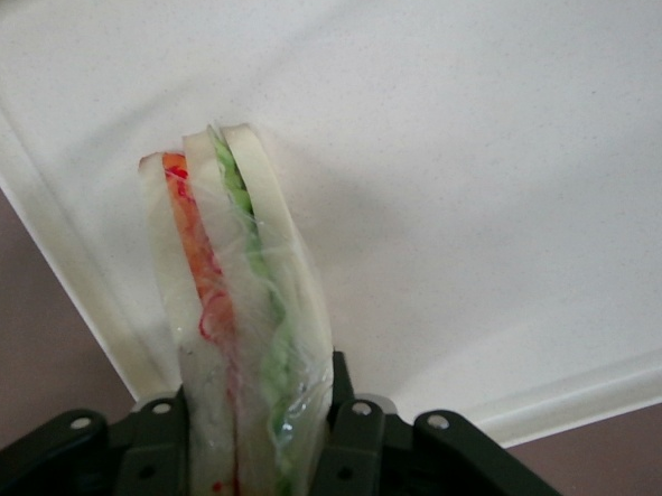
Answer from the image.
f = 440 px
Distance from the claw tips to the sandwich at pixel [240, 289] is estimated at 53 mm.
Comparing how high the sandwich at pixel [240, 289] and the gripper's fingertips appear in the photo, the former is higher.
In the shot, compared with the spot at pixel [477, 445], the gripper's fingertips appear higher.
